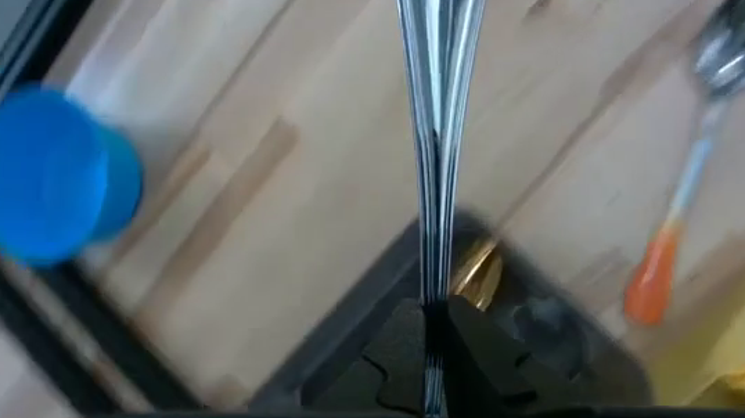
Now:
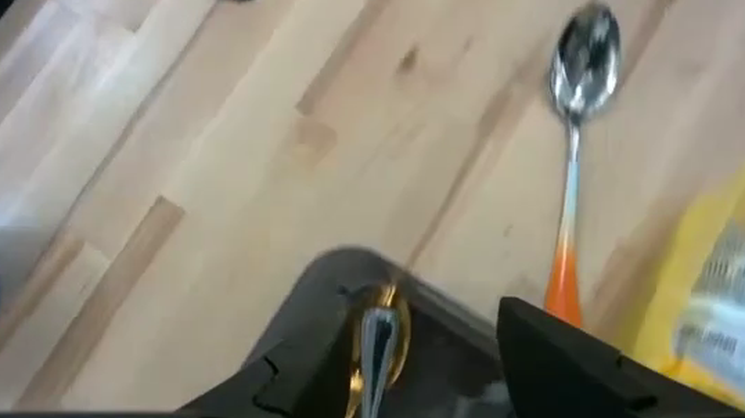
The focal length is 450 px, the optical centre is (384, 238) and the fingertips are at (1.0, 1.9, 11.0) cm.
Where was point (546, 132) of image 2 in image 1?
[679, 99]
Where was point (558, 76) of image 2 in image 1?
[711, 44]
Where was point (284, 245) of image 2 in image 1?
[390, 181]
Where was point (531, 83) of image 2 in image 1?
[676, 43]
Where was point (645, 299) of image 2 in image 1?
[742, 302]
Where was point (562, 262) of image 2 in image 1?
[663, 241]
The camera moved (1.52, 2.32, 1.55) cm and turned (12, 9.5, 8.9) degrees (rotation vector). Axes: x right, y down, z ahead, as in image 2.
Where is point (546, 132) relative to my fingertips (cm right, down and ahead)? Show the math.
In image 1: (679, 99)
Lens distortion: small
Corrected for the turn = (679, 99) rotated by (-12, -9.5, -8.9) degrees = (557, 172)
Disparity in y = 172 - 132 = 40 px
Pixels from centre = 172 - 238 = -66 px
Depth = (focal length * move down - pixels from centre * move ahead) / disparity = (450 * 2.32 - (-66) * 1.55) / 40 = (1044 - (-102.3)) / 40 = 1146.3 / 40 = 28.7 cm
Right of the camera = (x - centre x) * depth / focal length = (546 - 384) * 28.7 / 450 = 10.3 cm
Down from the camera = (y - centre y) * depth / focal length = (132 - 238) * 28.7 / 450 = -6.8 cm
From the fingertips = (right, down, depth) - fingertips = (10.3, -6.8, 28.7) - (1.0, 1.9, 11.0) = (9.3, -8.7, 17.7) cm
Between the fingers? no
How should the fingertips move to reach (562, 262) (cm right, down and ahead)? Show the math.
In image 1: (663, 241)
Lens distortion: small
Corrected for the turn = (663, 241) rotated by (-12, -9.5, -8.9) degrees = (576, 297)
Disparity in y = 297 - 262 = 35 px
Pixels from centre = 297 - 238 = 59 px
Depth = (focal length * move down - pixels from centre * move ahead) / disparity = (450 * 2.32 - 59 * 1.55) / 35 = (1044 - 91.45) / 35 = 952.55 / 35 = 27.2 cm
Right of the camera = (x - centre x) * depth / focal length = (562 - 384) * 27.2 / 450 = 10.8 cm
Down from the camera = (y - centre y) * depth / focal length = (262 - 238) * 27.2 / 450 = 1.5 cm
From the fingertips = (right, down, depth) - fingertips = (10.8, 1.5, 27.2) - (1.0, 1.9, 11.0) = (9.8, -0.4, 16.2) cm
Between the fingers? no
